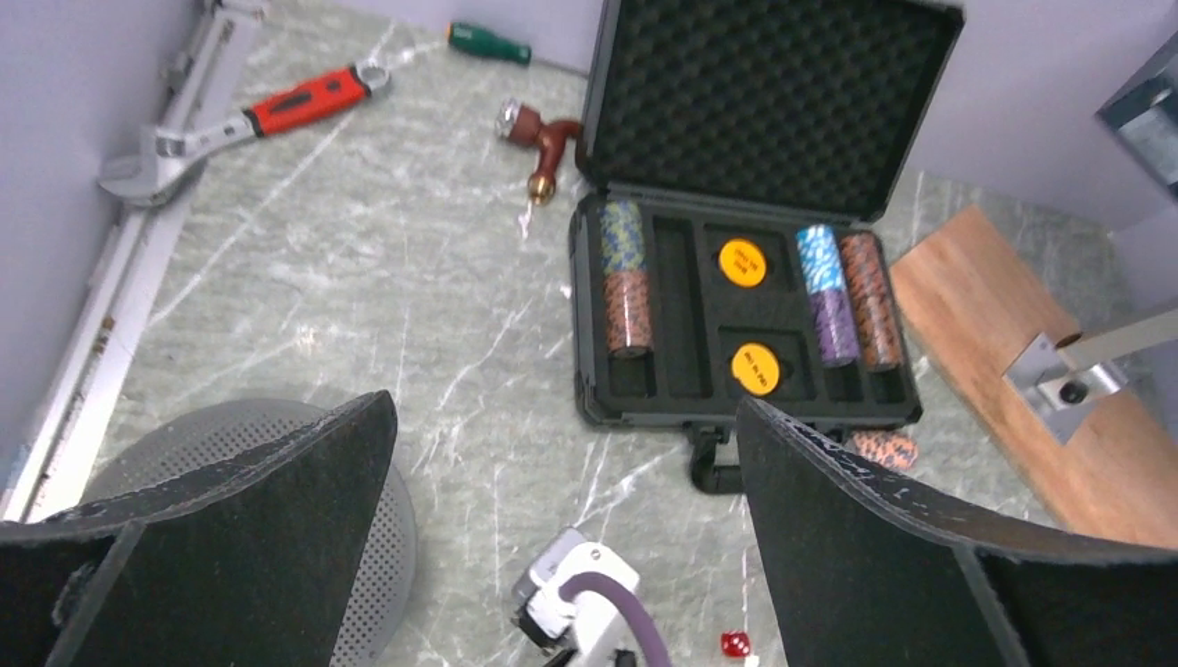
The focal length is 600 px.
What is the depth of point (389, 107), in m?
0.58
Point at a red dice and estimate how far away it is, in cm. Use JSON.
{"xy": [734, 639], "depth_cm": 48.6}
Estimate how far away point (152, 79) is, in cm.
52.8
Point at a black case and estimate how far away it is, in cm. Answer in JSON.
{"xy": [759, 97], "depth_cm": 56.3}
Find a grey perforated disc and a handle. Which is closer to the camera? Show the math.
Grey perforated disc: at (206, 437), depth ≈ 37.6 cm
Handle: at (336, 91), depth ≈ 54.4 cm
Depths: 37.6 < 54.4
Answer: grey perforated disc
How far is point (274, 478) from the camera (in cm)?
9.3
